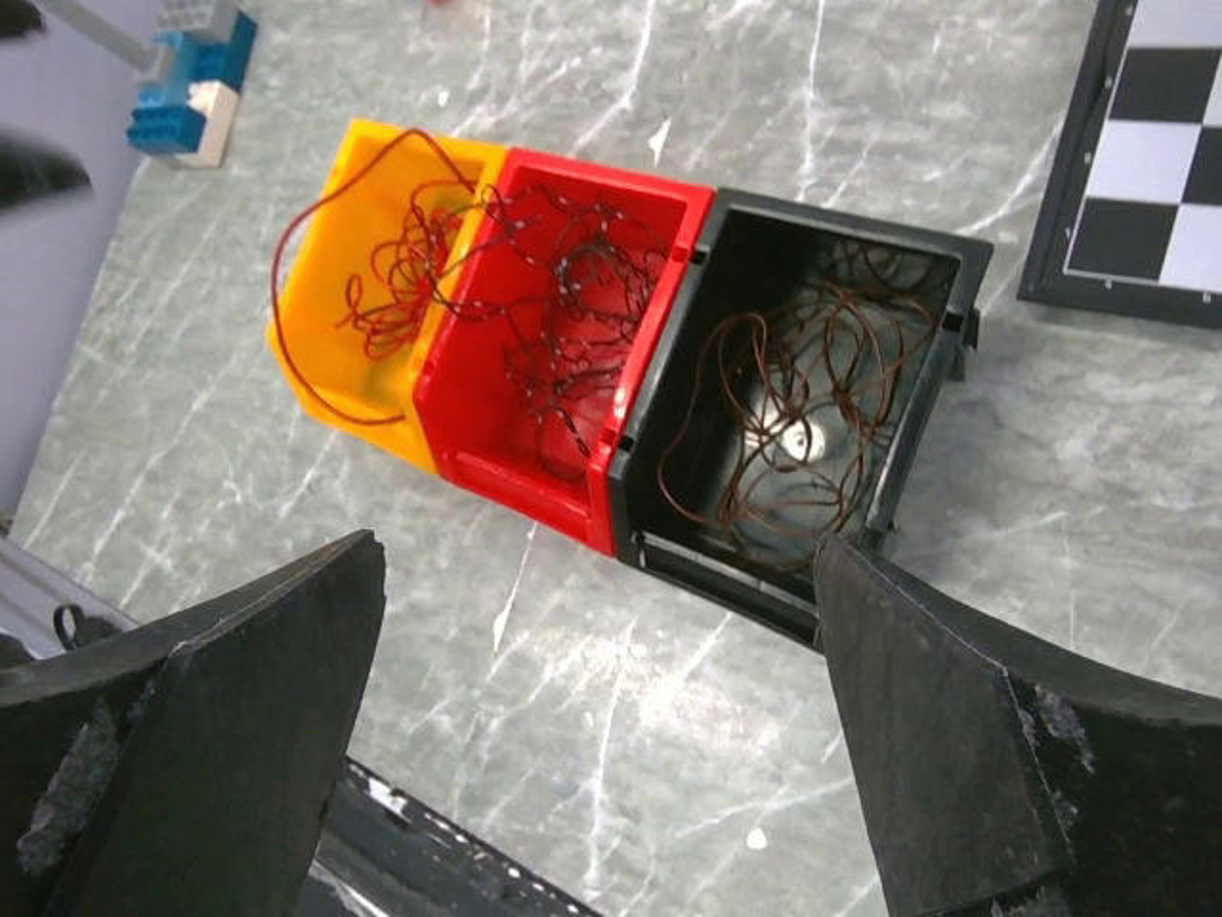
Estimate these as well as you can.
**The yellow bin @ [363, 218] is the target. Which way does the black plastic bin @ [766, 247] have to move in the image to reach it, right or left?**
left

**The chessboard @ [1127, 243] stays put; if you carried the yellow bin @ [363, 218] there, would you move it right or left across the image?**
right

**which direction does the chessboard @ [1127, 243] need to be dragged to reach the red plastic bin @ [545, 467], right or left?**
left

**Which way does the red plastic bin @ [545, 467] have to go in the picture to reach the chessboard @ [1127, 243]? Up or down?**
up

